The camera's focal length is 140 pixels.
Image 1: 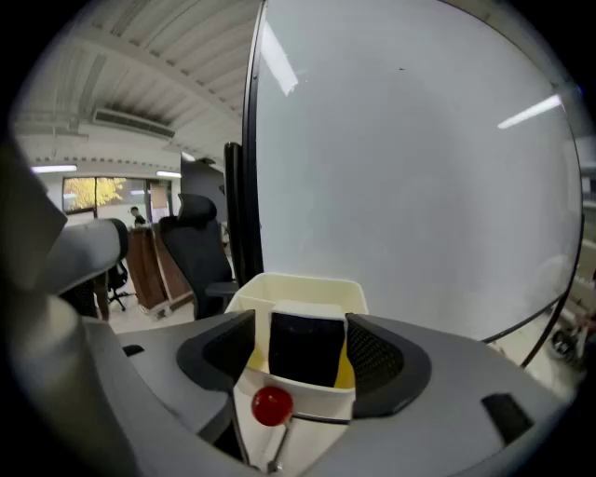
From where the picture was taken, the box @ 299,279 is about 0.17 m away.
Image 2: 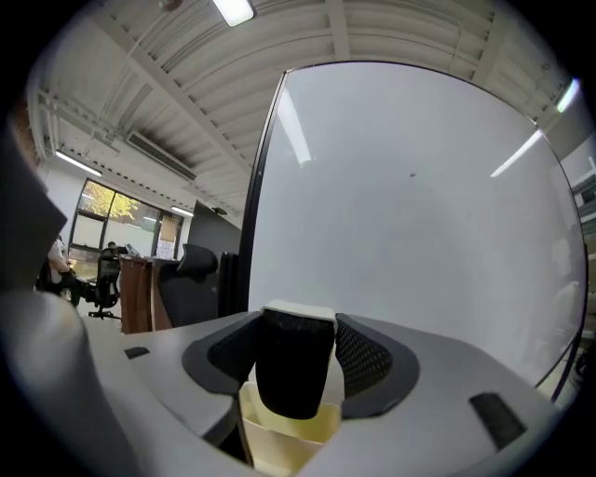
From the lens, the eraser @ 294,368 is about 0.08 m away.
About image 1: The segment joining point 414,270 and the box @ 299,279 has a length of 0.14 m.
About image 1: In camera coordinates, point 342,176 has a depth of 0.14 m.
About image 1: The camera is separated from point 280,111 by 0.13 m.
